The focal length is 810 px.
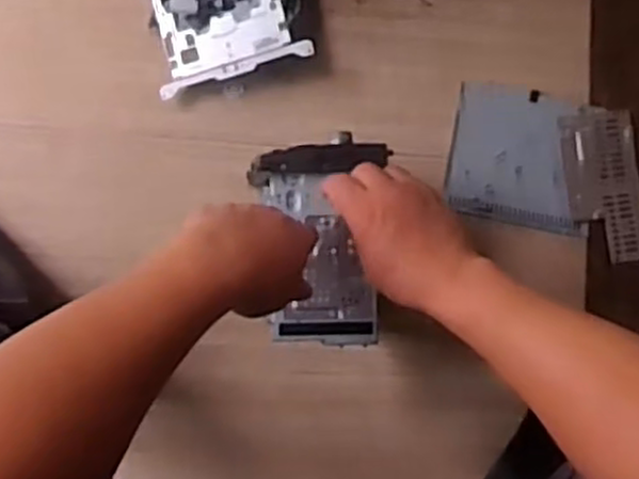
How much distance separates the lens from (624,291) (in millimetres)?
936

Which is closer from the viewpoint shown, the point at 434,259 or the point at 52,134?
the point at 434,259

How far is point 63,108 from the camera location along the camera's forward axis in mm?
907

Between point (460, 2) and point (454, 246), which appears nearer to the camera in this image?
point (454, 246)

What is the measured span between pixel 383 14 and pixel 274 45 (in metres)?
0.15

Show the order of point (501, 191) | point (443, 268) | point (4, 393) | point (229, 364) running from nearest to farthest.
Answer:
point (4, 393) < point (443, 268) < point (229, 364) < point (501, 191)

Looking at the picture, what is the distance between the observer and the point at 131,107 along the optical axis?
910mm

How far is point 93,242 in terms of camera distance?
862 mm

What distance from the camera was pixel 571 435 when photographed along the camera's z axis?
47.5cm

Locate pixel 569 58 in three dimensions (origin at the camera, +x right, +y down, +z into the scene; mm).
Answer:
(298, -217, 957)

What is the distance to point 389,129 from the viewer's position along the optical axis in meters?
0.93

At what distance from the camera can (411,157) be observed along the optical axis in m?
0.93

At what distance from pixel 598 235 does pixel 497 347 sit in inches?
18.85

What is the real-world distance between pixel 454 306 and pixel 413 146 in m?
0.41

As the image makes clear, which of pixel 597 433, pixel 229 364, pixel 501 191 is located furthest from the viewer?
pixel 501 191

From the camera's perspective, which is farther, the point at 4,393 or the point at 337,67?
the point at 337,67

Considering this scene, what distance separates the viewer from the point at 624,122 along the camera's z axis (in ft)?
3.13

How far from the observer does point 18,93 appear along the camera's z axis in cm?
90.6

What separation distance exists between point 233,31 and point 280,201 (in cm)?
25.9

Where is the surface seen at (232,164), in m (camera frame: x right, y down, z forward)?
(-0.095, -0.082, 0.884)

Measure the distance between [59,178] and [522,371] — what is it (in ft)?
1.91

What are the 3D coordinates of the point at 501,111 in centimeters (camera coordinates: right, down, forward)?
(21.4, -15.0, 94.3)

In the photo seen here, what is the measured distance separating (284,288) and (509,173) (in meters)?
0.48
